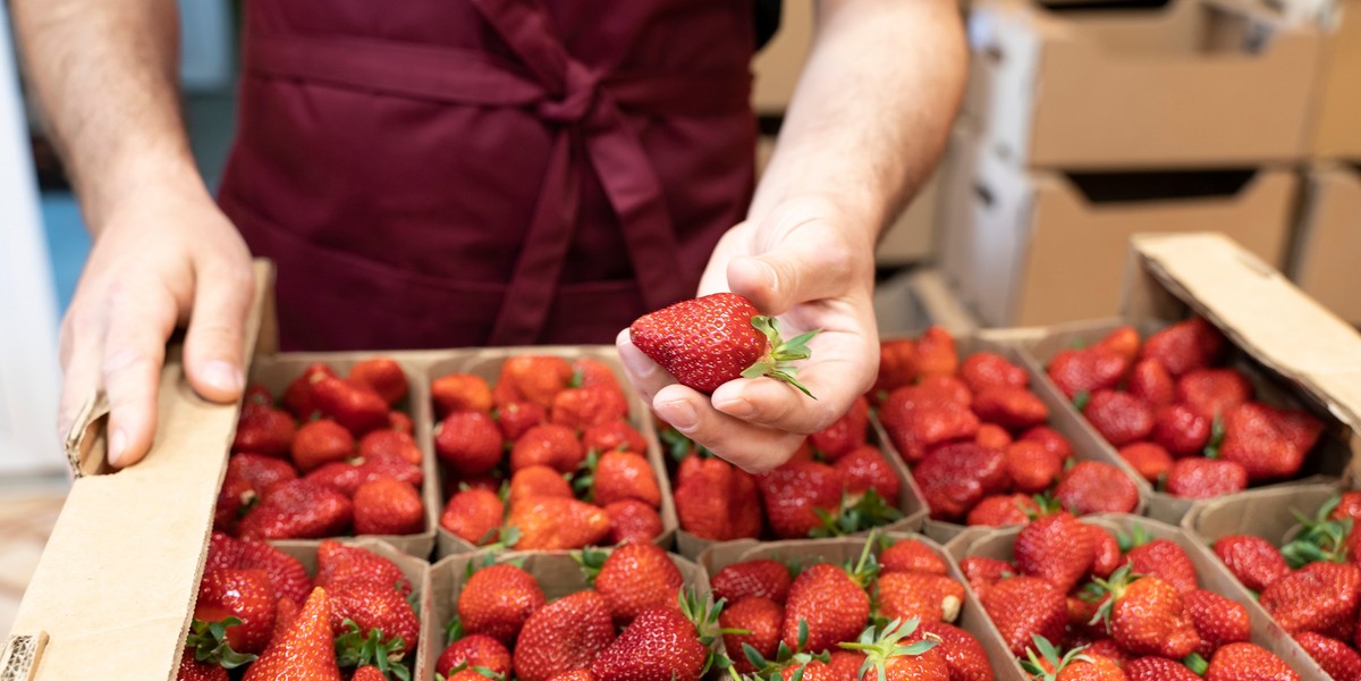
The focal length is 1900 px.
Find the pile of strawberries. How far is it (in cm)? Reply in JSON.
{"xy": [1184, 410], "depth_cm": 89.5}
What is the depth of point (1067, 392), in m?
0.941
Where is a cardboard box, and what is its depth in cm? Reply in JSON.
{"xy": [1089, 230], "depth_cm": 150.8}
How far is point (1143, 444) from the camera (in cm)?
89.1
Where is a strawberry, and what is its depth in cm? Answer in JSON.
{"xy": [717, 342], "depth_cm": 68.8}
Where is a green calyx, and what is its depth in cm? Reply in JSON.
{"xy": [780, 354], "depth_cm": 70.3}
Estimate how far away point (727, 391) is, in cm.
68.0
